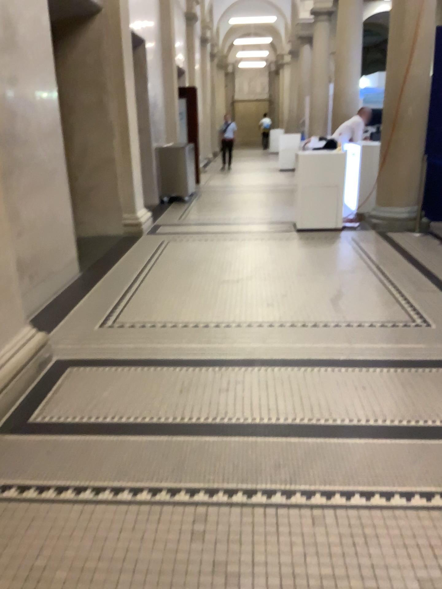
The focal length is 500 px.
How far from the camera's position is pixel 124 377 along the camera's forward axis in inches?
116

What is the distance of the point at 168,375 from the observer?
2979 mm

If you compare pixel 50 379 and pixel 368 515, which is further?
pixel 50 379

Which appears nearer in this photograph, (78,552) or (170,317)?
(78,552)

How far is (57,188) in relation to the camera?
456cm

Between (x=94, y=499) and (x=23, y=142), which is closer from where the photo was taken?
(x=94, y=499)

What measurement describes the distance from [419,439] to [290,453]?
24.3 inches

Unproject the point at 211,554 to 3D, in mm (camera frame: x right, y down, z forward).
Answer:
(-29, 940, 1751)

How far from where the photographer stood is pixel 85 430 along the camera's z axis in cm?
244

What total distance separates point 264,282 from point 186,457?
2.58 m

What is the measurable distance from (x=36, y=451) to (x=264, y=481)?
1.06 meters

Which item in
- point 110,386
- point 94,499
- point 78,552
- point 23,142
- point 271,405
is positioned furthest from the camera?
point 23,142

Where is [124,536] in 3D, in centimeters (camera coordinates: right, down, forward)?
(-35, 90, 180)

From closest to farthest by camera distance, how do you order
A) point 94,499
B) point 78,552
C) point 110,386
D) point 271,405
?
point 78,552
point 94,499
point 271,405
point 110,386

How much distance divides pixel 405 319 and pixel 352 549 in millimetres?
2251

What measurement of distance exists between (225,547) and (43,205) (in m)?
3.25

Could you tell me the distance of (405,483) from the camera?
2018mm

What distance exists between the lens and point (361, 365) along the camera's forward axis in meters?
3.03

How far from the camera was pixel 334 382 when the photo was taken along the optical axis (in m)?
2.85

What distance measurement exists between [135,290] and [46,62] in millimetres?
2053

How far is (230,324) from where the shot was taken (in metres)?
3.69

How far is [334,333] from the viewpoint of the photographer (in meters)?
3.47

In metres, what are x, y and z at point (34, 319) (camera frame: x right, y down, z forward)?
(-1.43, 0.25, 3.83)
